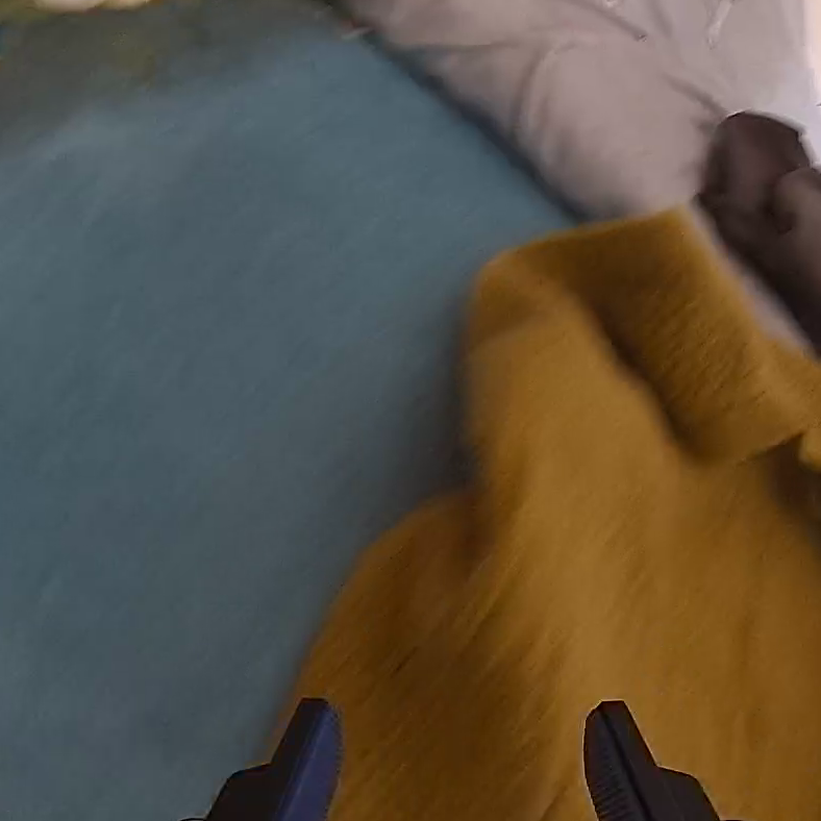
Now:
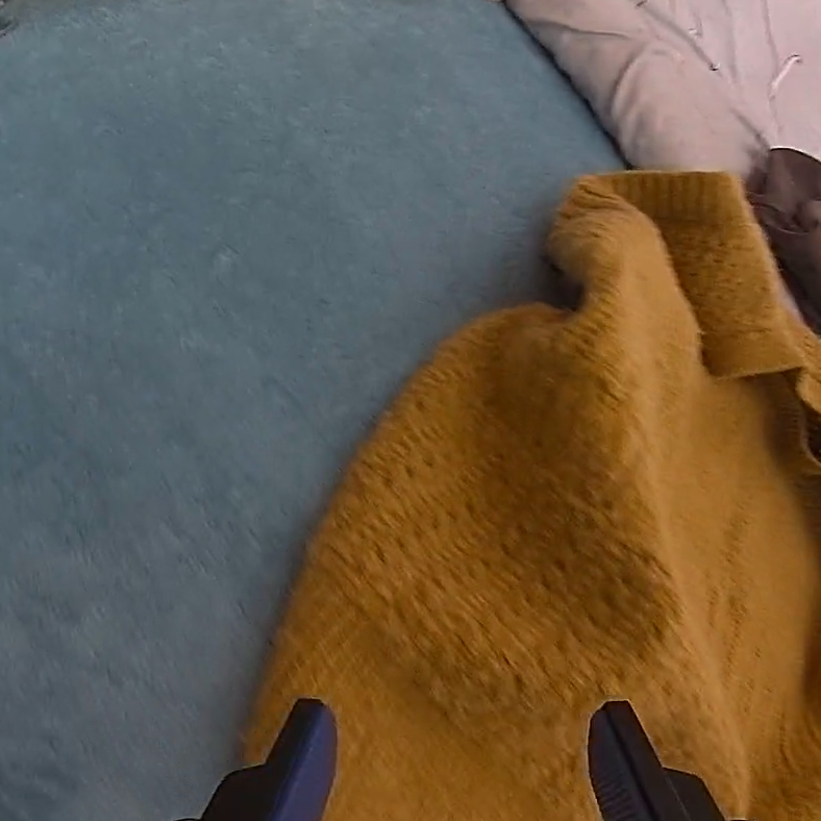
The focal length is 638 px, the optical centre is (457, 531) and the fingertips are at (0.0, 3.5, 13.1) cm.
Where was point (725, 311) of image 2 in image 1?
[697, 391]
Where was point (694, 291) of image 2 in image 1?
[657, 373]
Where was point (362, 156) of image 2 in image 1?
[195, 351]
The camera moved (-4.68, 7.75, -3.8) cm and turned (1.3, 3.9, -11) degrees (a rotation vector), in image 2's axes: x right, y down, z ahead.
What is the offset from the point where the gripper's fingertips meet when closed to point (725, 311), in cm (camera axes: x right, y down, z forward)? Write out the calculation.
Match in image 1: (697, 391)
Lens distortion: too large to triangulate
Depth ≈ 29.2 cm
Right of the camera ≈ 13.7 cm
Down from the camera ≈ -11.3 cm
Offset = (right, down, depth) - fingertips = (13.7, -11.3, 29.2) - (0.0, 3.5, 13.1) = (13.7, -14.8, 16.1) cm
If I closed now, would that point be between the fingertips? no
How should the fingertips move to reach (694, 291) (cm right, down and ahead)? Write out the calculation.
Match in image 1: (657, 373)
Lens distortion: too large to triangulate
Depth ≈ 29.3 cm
Right of the camera ≈ 12.1 cm
Down from the camera ≈ -12.3 cm
Offset = (right, down, depth) - fingertips = (12.1, -12.3, 29.3) - (0.0, 3.5, 13.1) = (12.1, -15.8, 16.2) cm
If I closed now, would that point be between the fingertips? no
